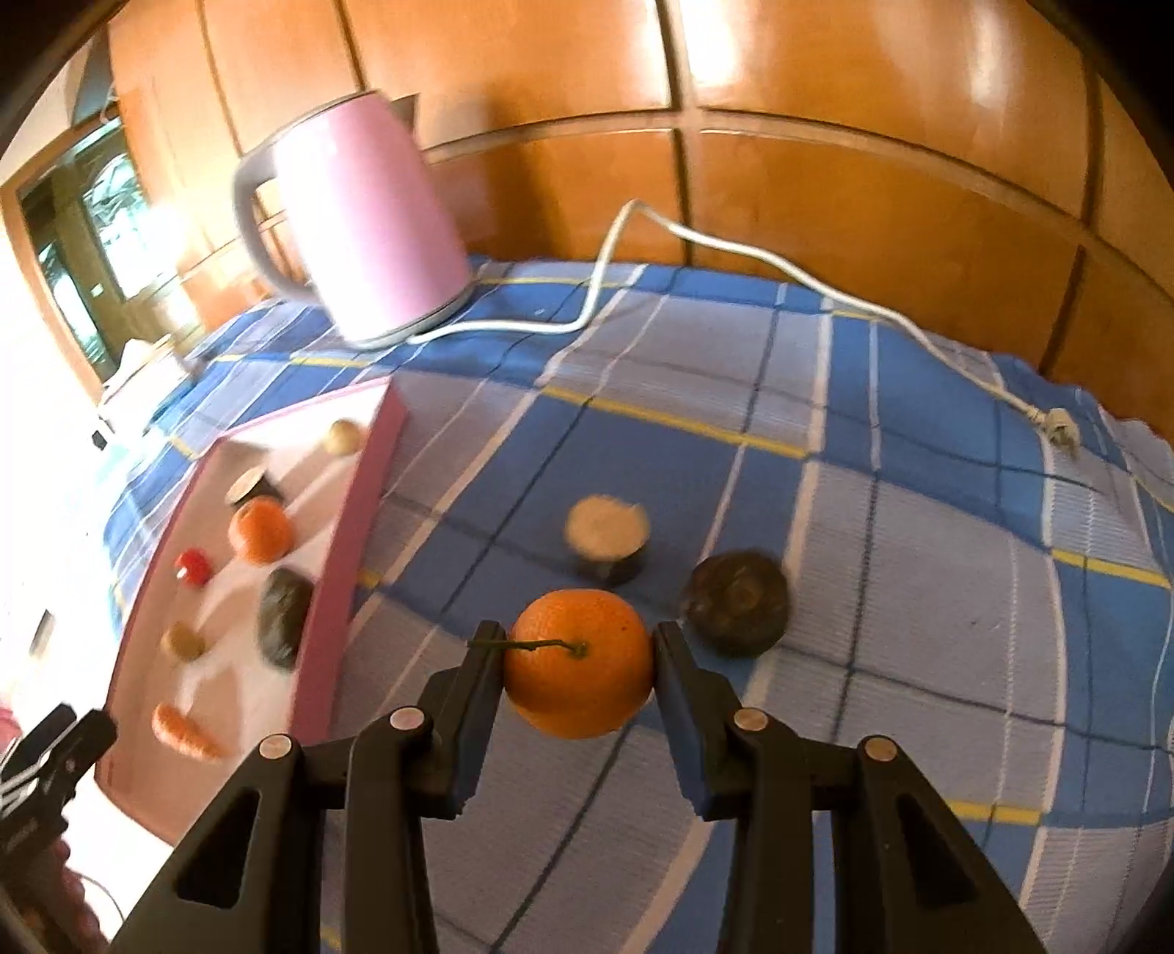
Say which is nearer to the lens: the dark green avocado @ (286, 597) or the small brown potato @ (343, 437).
dark green avocado
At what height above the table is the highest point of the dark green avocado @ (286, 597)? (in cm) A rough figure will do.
3
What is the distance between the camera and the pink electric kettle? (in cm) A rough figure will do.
31
